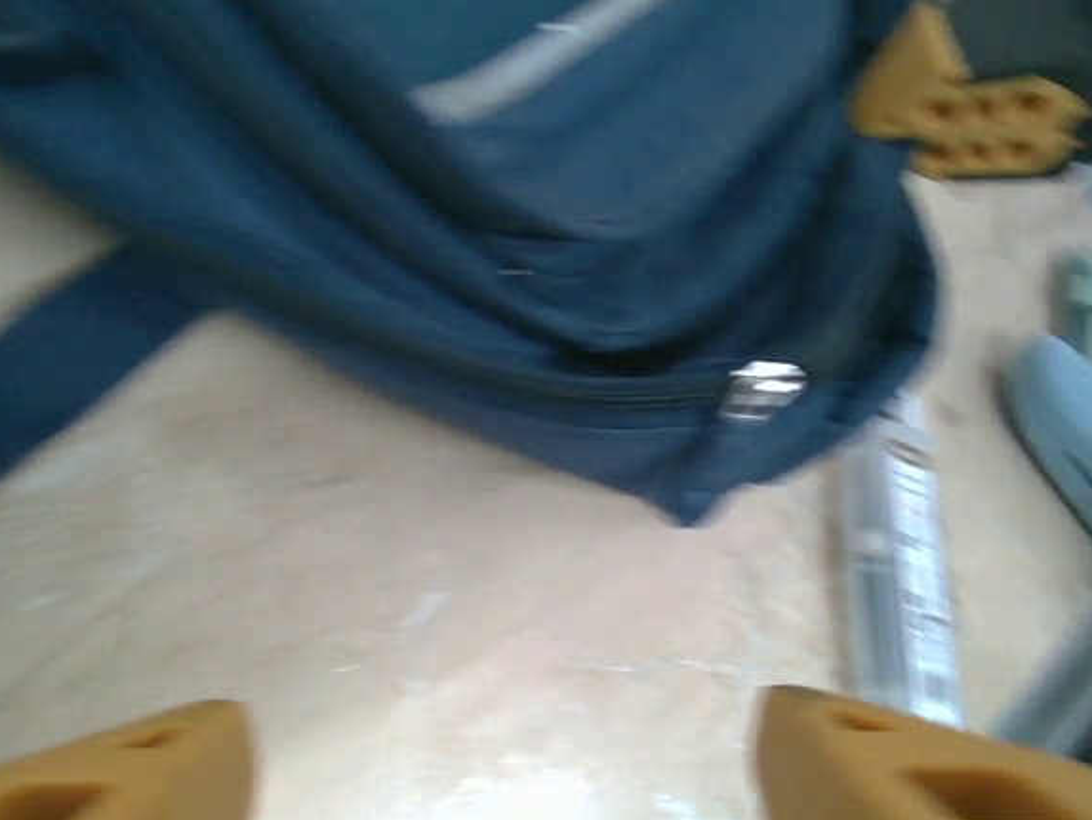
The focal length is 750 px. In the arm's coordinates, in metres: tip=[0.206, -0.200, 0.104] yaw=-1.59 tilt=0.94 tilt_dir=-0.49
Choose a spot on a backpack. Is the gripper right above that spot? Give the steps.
Backpack: at (462, 250)
Going straight down, the gripper lands at: (290, 730)
Gap right in the image ≈ 0.014 m
Gap up in the image ≈ 0.102 m
Image right, in the arm's axes = (cos(yaw), sin(yaw)) = (cos(-1.59), sin(-1.59)) = (-0.019, -1.000)
Image up, in the arm's axes = (-sin(yaw), cos(yaw)) = (1.000, -0.019)
Move = gap right · image right + gap up · image up = 0.014 · (-0.019, -1.000) + 0.102 · (1.000, -0.019) = (0.102, -0.016) m
New position = tip + move = (0.206, -0.200) + (0.102, -0.016) = (0.308, -0.216) m
Distance to move = √(0.102² + (-0.016)²) = 0.103 m
Lined up (within 0.02 m)? 0.103 ≥ 0.02, so no
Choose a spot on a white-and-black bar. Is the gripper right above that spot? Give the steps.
White-and-black bar: at (896, 553)
Going straight down, the gripper lands at: (290, 730)
Gap right in the image ≈ 0.214 m
Gap up in the image ≈ 0.061 m
Image right, in the arm's axes = (cos(yaw), sin(yaw)) = (cos(-1.59), sin(-1.59)) = (-0.019, -1.000)
Image up, in the arm's axes = (-sin(yaw), cos(yaw)) = (1.000, -0.019)
Move = gap right · image right + gap up · image up = 0.214 · (-0.019, -1.000) + 0.061 · (1.000, -0.019) = (0.057, -0.215) m
New position = tip + move = (0.206, -0.200) + (0.057, -0.215) = (0.263, -0.415) m
Distance to move = √(0.057² + (-0.215)²) = 0.222 m
Lined up (within 0.02 m)? 0.222 ≥ 0.02, so no
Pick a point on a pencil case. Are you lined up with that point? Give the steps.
Pencil case: at (1068, 409)
Going straight down, the gripper lands at: (290, 730)
Gap right in the image ≈ 0.358 m
Gap up in the image ≈ 0.147 m
Image right, in the arm's axes = (cos(yaw), sin(yaw)) = (cos(-1.59), sin(-1.59)) = (-0.019, -1.000)
Image up, in the arm's axes = (-sin(yaw), cos(yaw)) = (1.000, -0.019)
Move = gap right · image right + gap up · image up = 0.358 · (-0.019, -1.000) + 0.147 · (1.000, -0.019) = (0.140, -0.361) m
New position = tip + move = (0.206, -0.200) + (0.140, -0.361) = (0.346, -0.561) m
Distance to move = √(0.140² + (-0.361)²) = 0.387 m
Lined up (within 0.02 m)? 0.387 ≥ 0.02, so no
